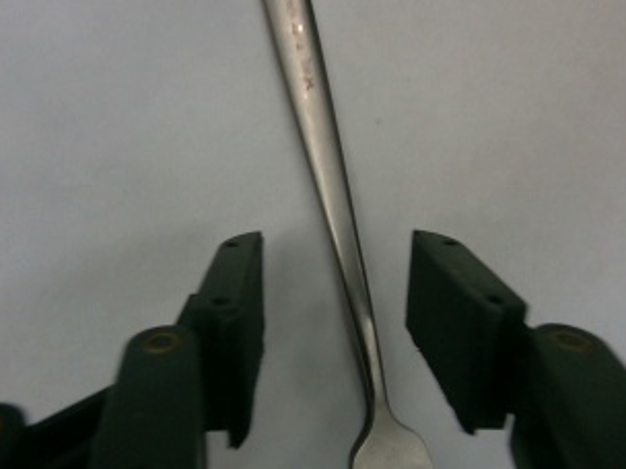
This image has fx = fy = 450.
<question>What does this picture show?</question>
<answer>Two dark gripper fingers are positioned on either side of a shiny metal utensil, whose far ends run out of view, lying on a plain pale surface.</answer>
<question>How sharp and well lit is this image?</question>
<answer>The image is a little soft and grainy, with dim, fairly even lighting.</answer>
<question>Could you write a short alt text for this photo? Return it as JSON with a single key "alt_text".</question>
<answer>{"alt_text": "A metal utensil handle on a pale surface between two dark gripper fingers"}</answer>
<question>Depth reading at the point at (52, 145), in centimetres? Round it. Number only.</question>
<answer>11</answer>
<question>Give the depth of pixel (614, 182) relative to the camera. [centimetres] Round it. Number only.</question>
<answer>14</answer>
<question>Less than 9.5 cm between the lens and pixel (571, 73)?</question>
<answer>Nope</answer>
<question>What's the distance from my viewpoint to the point at (332, 186), in centimetres? Round it. Number only.</question>
<answer>13</answer>
